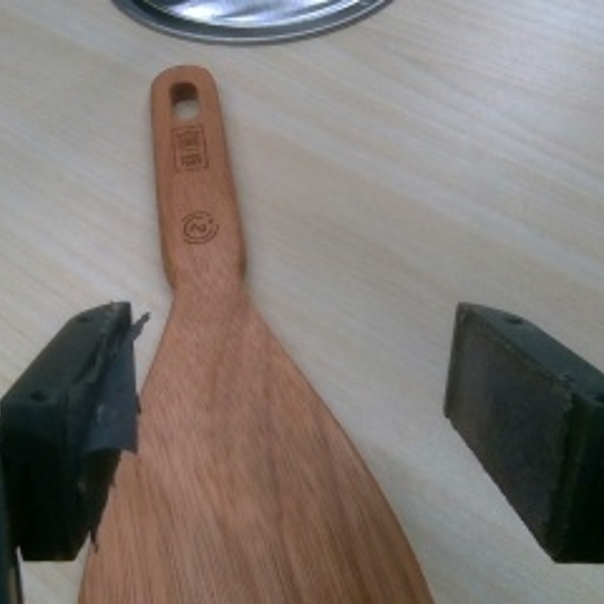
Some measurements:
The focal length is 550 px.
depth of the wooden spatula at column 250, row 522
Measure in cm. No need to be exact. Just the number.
12
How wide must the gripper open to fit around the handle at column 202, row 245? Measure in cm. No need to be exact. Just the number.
2
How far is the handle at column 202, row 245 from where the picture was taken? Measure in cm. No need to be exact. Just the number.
16
